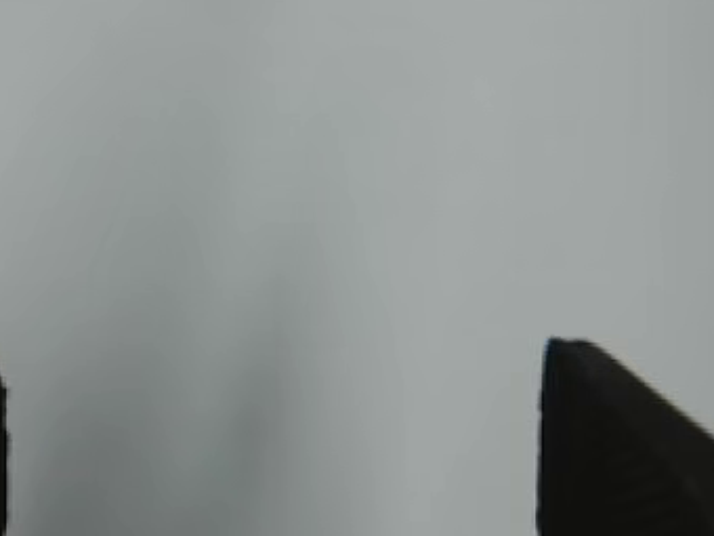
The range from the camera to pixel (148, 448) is 32.6cm.
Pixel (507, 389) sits 34.8cm from the camera.
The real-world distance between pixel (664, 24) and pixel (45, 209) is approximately 24.6cm.
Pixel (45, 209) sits 34.8cm from the camera.
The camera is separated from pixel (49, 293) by 33.8cm.
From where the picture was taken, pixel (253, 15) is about 38.5cm away.
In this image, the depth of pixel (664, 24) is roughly 40.7cm.
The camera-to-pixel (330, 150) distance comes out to 37.0cm.
